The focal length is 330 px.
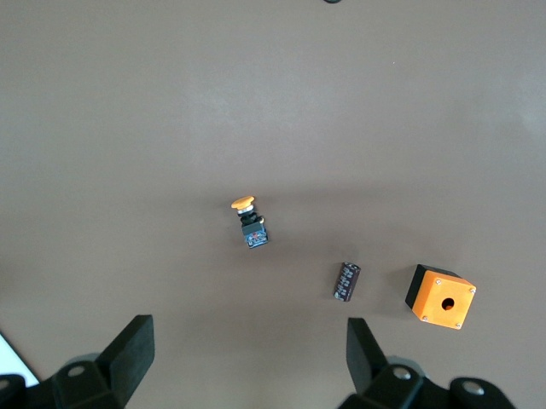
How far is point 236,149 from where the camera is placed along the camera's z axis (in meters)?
0.54

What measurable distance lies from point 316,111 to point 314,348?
424 mm

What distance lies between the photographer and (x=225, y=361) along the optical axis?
0.61 meters

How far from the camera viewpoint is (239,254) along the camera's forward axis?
57.1 centimetres

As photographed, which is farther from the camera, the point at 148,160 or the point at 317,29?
the point at 148,160

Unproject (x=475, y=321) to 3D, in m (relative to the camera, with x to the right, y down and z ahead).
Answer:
(0.370, 0.214, 0.604)

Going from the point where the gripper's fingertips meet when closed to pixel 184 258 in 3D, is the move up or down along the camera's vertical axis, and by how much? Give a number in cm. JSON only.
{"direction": "down", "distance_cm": 3.2}

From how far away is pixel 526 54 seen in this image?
0.52 meters

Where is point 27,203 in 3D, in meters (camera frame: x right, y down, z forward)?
(-0.414, -0.004, 0.548)

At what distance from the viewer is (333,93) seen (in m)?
0.52

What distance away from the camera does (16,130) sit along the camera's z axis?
526 millimetres

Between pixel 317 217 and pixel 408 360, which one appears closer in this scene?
pixel 317 217

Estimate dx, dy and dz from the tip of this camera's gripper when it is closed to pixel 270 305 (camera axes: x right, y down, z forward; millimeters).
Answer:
(3, 119, 426)

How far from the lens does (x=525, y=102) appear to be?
1.744 feet

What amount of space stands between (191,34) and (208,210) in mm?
276

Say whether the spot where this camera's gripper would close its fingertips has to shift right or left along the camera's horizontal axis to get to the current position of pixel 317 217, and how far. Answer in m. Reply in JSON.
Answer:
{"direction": "right", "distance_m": 0.083}

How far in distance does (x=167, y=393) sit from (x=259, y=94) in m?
0.57

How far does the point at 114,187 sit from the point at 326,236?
36.4 cm

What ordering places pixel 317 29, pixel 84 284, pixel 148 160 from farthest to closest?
pixel 84 284
pixel 148 160
pixel 317 29

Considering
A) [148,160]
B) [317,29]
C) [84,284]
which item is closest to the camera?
[317,29]

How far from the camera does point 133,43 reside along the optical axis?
50.5 cm

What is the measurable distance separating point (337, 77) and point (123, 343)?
49.5cm

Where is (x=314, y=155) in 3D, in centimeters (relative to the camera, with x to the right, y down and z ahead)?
(6.4, -8.3, 54.1)

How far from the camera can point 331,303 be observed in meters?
0.59

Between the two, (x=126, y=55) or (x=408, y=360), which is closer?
(x=126, y=55)

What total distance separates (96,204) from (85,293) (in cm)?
16.5

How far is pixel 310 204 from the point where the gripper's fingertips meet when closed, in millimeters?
404
